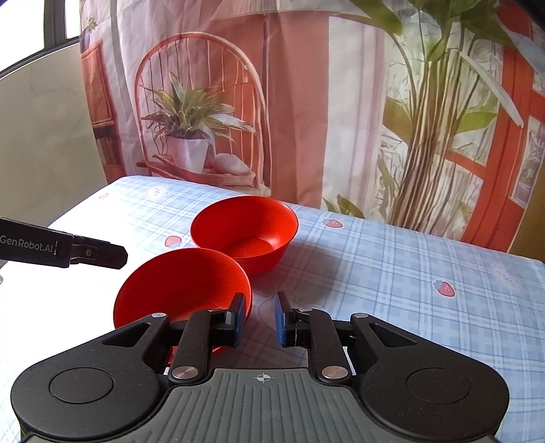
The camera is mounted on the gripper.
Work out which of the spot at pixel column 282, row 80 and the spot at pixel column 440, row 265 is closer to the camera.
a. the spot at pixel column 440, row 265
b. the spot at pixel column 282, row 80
a.
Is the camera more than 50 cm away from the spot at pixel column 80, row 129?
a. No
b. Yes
b.
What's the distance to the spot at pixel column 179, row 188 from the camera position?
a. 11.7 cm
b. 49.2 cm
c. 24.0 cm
b.
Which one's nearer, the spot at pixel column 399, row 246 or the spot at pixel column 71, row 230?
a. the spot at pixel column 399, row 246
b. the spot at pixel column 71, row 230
a.
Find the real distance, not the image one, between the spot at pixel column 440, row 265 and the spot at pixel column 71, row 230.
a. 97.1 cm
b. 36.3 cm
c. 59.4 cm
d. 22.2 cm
c.
